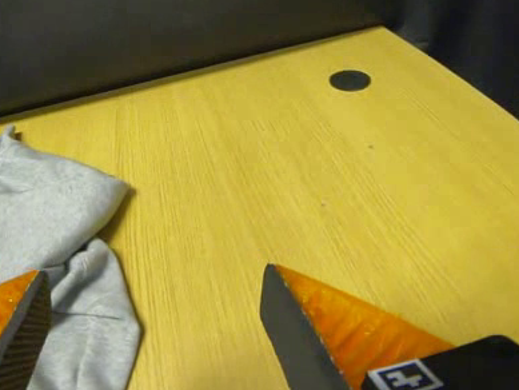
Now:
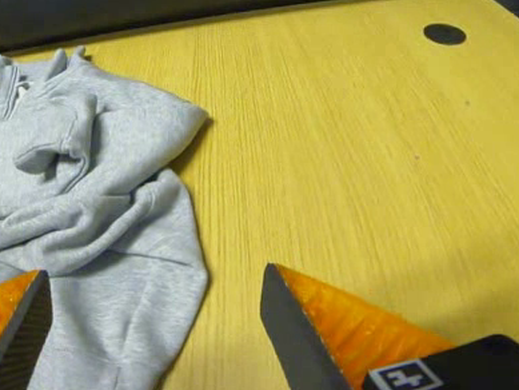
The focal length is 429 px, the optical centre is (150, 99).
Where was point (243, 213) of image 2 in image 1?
[168, 271]
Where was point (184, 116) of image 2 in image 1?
[108, 190]
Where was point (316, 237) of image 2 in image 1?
[236, 289]
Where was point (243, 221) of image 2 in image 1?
[168, 278]
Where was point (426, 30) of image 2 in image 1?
[332, 78]
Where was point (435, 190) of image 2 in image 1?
[344, 233]
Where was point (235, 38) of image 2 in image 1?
[152, 104]
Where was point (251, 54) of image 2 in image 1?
[167, 119]
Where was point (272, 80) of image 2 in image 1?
[187, 144]
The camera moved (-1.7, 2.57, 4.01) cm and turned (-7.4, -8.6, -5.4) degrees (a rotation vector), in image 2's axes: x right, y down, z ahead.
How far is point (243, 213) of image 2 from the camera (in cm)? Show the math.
Match in image 1: (168, 271)
Lens distortion: too large to triangulate
Depth by eye ≈ 30.9 cm
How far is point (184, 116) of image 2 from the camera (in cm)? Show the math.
Match in image 1: (108, 190)
Lens distortion: too large to triangulate
Depth by eye ≈ 38.3 cm
